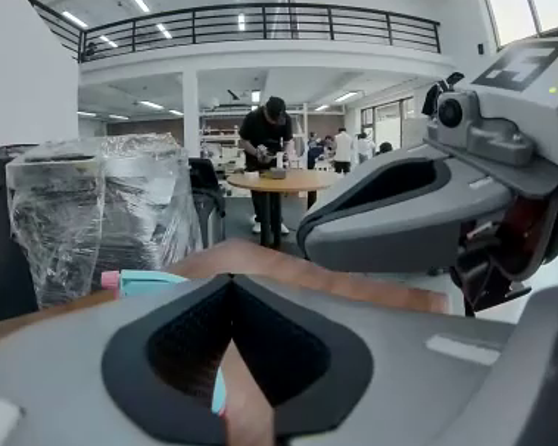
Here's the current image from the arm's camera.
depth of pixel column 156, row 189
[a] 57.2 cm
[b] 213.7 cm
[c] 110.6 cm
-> [a] 57.2 cm
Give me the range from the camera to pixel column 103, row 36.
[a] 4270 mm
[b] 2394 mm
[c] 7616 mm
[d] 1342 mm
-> [b] 2394 mm
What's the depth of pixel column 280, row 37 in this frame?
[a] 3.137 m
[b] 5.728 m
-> [a] 3.137 m
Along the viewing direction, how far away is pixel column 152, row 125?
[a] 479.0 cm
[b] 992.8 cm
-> [a] 479.0 cm
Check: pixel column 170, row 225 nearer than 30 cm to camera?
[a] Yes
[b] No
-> [b] No
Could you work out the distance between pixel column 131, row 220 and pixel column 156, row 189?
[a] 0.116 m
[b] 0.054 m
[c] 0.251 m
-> [a] 0.116 m
